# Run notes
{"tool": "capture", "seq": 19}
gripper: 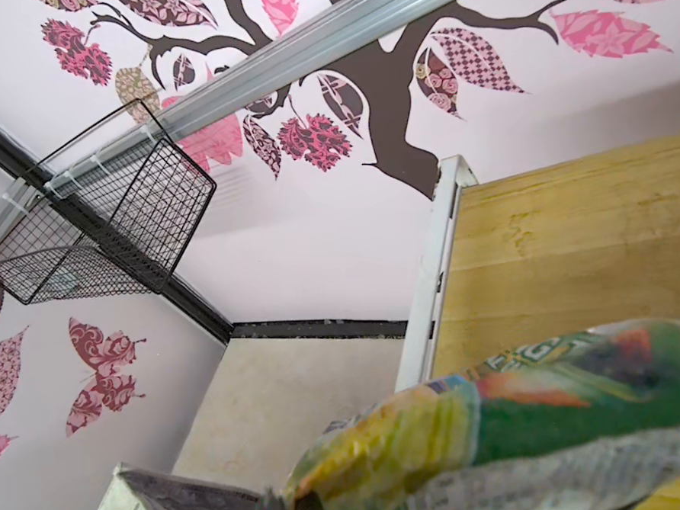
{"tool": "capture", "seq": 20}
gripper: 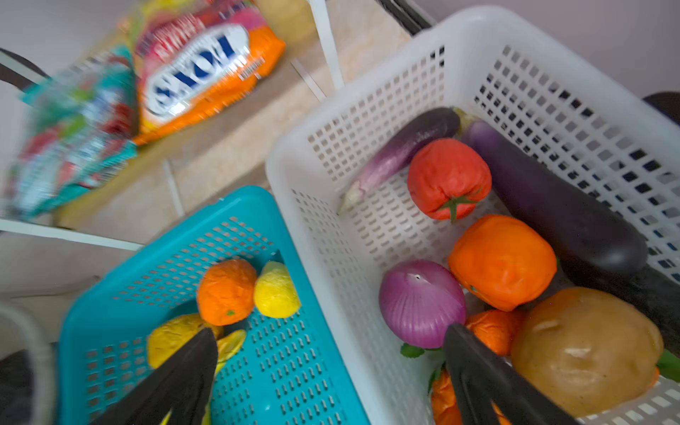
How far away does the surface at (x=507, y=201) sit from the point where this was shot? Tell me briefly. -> 23.3 centimetres, roughly.
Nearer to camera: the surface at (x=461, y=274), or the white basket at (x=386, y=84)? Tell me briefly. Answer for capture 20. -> The surface at (x=461, y=274) is nearer.
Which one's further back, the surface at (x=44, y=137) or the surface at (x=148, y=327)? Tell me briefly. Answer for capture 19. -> The surface at (x=148, y=327) is deeper.
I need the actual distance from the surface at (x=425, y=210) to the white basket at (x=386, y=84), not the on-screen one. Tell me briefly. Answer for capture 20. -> It comes to 13.0 centimetres.
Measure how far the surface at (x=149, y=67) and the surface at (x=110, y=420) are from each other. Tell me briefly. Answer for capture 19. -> About 58.4 centimetres, straight-line.
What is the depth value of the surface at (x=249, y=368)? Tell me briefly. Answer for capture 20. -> 28.5 centimetres from the camera.
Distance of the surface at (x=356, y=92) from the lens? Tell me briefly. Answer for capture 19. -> Estimated at 49.6 centimetres.
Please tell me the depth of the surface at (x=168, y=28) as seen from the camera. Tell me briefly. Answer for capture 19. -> Depth: 48.8 centimetres.
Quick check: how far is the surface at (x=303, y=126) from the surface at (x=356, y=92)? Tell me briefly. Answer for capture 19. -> Around 8.0 centimetres.
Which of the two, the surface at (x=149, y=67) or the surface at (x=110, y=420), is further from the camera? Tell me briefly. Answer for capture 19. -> The surface at (x=110, y=420) is deeper.
